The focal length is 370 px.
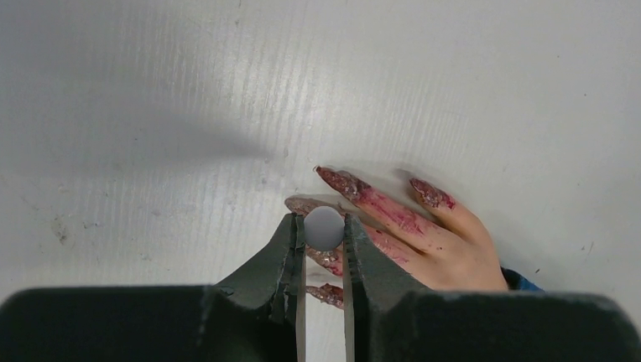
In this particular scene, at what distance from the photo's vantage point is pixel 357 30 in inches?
6.99

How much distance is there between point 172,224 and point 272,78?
8.4 centimetres

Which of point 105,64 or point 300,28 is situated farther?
point 300,28

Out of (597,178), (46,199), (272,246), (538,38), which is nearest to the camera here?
(272,246)

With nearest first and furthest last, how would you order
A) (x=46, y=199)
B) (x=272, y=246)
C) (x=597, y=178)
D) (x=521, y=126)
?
1. (x=272, y=246)
2. (x=46, y=199)
3. (x=521, y=126)
4. (x=597, y=178)

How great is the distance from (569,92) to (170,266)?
0.292 meters

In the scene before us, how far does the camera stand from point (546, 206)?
306mm

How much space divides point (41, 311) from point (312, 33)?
0.523 ft

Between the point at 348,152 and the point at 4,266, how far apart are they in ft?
0.537

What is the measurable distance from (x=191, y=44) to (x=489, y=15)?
16.6cm

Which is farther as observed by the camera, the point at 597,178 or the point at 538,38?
the point at 597,178

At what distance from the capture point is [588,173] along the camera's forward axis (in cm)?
31.4

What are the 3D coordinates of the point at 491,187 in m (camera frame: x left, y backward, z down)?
(-0.127, -0.266, 0.005)

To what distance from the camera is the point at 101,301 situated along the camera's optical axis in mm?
34

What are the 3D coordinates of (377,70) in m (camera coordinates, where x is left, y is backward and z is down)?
(-0.030, -0.190, -0.058)

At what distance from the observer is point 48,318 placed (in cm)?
3.3

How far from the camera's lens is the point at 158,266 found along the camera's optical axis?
0.600 ft

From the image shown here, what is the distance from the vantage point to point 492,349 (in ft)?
0.099

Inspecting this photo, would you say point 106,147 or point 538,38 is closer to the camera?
point 106,147

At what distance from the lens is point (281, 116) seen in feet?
0.585

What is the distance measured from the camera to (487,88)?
22.7 centimetres

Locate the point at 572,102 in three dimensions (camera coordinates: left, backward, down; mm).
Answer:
(-192, -268, -60)

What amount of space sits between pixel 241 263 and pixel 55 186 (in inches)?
3.66
